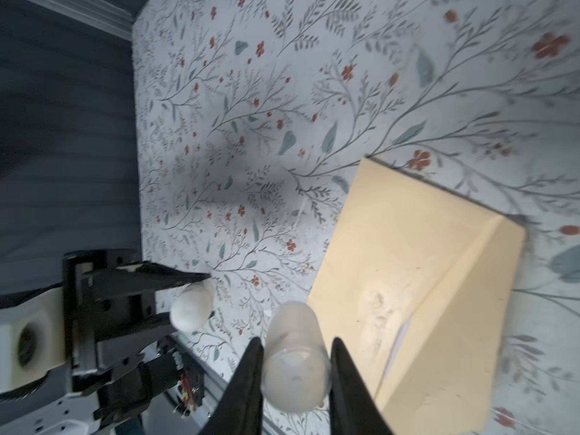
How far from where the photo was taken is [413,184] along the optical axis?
0.629 ft

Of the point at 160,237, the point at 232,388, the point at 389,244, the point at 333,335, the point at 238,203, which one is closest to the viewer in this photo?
the point at 232,388

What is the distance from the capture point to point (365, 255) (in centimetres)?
22.6

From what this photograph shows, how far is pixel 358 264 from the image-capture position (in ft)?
0.759

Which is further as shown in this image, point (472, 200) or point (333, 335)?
point (333, 335)

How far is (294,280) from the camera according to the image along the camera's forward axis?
296 millimetres

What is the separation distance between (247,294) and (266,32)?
32.9 cm

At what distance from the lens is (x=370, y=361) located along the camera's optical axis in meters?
0.228

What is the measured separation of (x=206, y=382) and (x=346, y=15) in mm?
570

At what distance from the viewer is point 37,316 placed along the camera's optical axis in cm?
13.9

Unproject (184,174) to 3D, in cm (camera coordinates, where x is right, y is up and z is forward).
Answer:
(-20.4, 7.9, 47.9)

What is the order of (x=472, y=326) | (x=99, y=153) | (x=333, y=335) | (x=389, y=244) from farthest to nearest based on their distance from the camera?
(x=99, y=153) > (x=333, y=335) > (x=389, y=244) > (x=472, y=326)

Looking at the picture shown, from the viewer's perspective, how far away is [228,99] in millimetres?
364

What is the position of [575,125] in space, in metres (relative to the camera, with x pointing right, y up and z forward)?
(0.163, 0.050, 0.133)

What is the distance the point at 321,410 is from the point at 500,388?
183 mm

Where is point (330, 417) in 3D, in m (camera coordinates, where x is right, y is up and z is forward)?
(0.014, -0.064, 0.085)

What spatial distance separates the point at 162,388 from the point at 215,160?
42.7 centimetres

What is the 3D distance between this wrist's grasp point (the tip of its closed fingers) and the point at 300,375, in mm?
20

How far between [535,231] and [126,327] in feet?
0.992

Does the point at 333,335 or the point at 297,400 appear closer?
the point at 297,400

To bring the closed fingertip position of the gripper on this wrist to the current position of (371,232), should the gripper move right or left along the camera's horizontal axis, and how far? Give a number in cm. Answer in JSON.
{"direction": "right", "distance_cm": 7.2}

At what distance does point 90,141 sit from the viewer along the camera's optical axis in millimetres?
647

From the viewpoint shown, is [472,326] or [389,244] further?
[389,244]

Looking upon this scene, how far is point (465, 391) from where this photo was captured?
0.159 m

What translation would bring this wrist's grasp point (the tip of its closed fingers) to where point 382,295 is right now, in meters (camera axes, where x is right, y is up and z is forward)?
(0.080, -0.016, 0.120)

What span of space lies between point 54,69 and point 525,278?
35.99 inches

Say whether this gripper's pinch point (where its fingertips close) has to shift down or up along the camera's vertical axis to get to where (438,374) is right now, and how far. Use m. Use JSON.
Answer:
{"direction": "down", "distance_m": 0.062}
